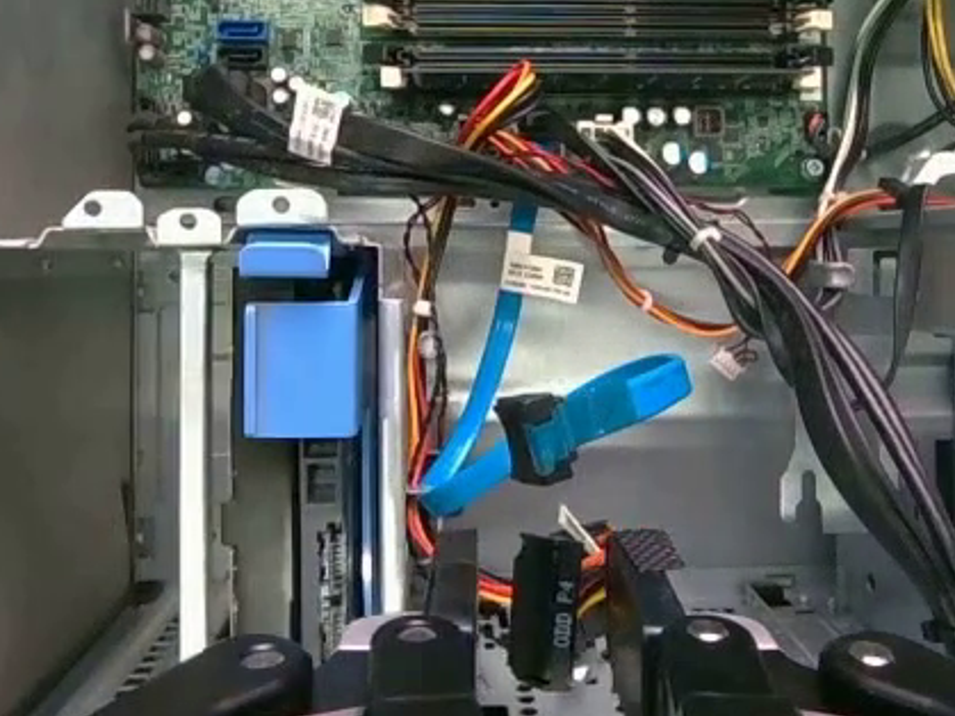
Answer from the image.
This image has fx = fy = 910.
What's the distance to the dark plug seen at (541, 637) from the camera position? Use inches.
6.0 in.
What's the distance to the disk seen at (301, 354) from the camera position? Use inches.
6.9 in.
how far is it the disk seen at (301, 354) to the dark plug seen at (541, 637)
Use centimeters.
6.7 cm.
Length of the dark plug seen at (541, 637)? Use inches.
1.0 in.
